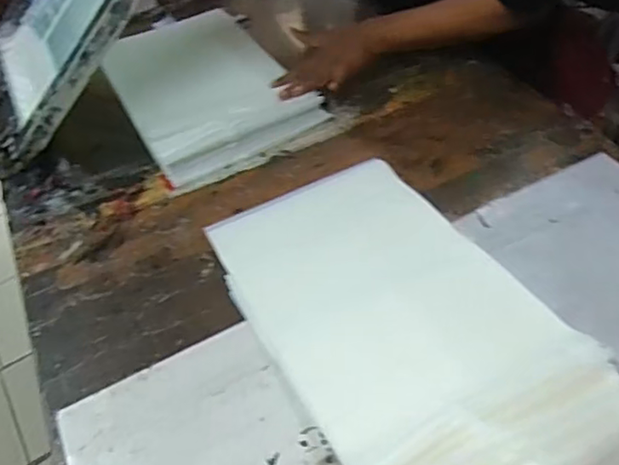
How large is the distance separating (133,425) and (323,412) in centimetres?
18.2

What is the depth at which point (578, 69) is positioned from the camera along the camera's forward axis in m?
1.273

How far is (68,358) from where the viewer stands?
2.099 feet

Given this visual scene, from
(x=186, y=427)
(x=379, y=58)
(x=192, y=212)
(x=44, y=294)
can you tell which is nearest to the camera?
(x=186, y=427)

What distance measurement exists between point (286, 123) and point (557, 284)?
1.440 ft

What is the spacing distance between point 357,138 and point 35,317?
1.570ft

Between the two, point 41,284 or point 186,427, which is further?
point 41,284

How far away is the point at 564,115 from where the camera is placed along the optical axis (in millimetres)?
851

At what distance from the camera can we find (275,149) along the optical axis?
854mm

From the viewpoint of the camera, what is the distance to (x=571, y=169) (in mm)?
762

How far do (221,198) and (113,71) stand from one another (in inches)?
15.99

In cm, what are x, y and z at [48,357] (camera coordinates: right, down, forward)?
(-28.1, 13.4, 64.4)

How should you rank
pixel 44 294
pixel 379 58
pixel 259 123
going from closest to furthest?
1. pixel 44 294
2. pixel 259 123
3. pixel 379 58

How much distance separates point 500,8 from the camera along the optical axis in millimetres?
912

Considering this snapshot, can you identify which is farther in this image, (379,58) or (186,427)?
(379,58)

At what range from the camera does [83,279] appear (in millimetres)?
702

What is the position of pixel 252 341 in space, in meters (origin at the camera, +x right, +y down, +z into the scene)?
(-0.060, 0.113, 0.628)

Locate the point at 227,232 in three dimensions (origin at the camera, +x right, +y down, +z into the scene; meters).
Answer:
(-0.100, 0.000, 0.728)

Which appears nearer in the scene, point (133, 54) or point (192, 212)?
point (192, 212)

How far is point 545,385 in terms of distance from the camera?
52.0 cm

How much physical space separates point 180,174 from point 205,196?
2.23 inches

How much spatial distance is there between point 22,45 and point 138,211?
0.487 m

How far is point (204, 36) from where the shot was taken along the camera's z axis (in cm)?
108.4
